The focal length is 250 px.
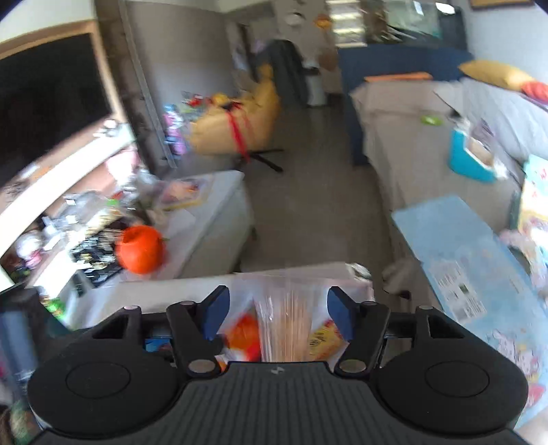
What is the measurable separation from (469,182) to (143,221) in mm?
1084

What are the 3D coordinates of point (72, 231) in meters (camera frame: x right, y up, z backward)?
(-0.732, -0.001, -0.692)

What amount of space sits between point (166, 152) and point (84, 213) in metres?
2.25

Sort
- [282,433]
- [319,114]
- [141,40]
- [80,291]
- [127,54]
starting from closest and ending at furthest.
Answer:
[282,433]
[80,291]
[127,54]
[141,40]
[319,114]

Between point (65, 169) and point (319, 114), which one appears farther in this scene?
point (319, 114)

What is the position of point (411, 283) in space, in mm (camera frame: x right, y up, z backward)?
(321, -125, -546)

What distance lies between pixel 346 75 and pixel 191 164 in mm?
1936

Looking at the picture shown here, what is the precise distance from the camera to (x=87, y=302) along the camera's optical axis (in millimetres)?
657

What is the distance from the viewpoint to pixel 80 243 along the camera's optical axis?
645mm

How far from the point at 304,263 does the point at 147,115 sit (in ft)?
8.00

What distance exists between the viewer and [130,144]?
2.07 meters

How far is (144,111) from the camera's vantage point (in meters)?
2.31

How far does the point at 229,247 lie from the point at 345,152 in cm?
150.2

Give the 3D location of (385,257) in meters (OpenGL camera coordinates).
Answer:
(0.495, -0.120, -1.097)

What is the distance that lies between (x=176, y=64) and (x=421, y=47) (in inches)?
125.21

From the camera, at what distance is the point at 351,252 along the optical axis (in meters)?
1.17

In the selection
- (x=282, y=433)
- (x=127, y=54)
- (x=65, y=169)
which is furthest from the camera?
(x=127, y=54)

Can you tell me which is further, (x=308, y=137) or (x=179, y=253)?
(x=308, y=137)

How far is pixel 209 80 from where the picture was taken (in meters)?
3.67

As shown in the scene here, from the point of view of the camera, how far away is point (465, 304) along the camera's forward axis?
0.37 metres

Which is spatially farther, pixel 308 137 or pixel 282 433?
pixel 308 137

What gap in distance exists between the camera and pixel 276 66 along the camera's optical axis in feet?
4.72

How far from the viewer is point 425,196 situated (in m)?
0.67
